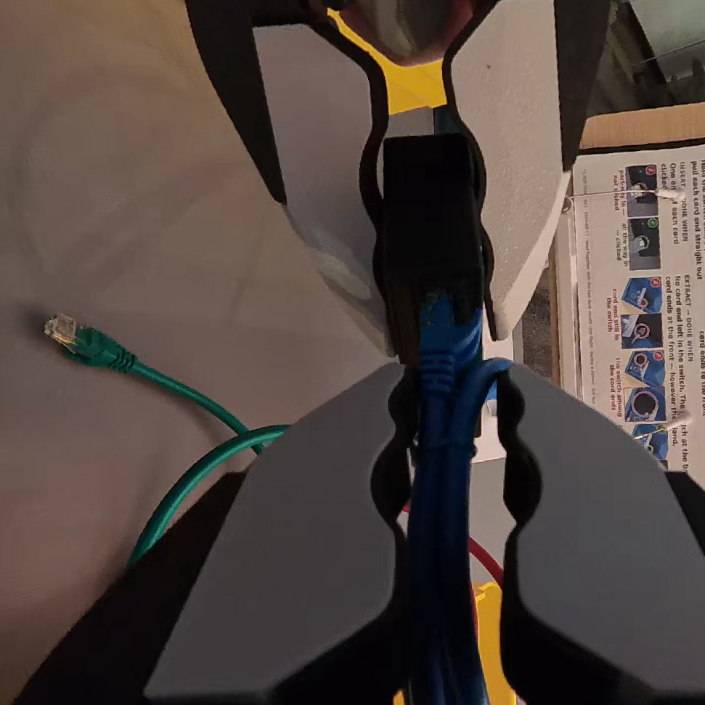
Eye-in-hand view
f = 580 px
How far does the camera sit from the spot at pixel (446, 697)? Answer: 9.7 centimeters
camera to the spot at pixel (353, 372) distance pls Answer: 45.8 centimeters
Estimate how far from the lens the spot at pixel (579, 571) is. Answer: 7.1 centimeters
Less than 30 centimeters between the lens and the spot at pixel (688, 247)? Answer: no
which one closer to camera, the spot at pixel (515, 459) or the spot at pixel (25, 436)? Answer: the spot at pixel (515, 459)
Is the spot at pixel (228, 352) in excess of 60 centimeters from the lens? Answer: no
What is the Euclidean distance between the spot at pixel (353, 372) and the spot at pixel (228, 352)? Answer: 11.1 centimeters
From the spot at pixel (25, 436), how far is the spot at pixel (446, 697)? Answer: 25.2 centimeters
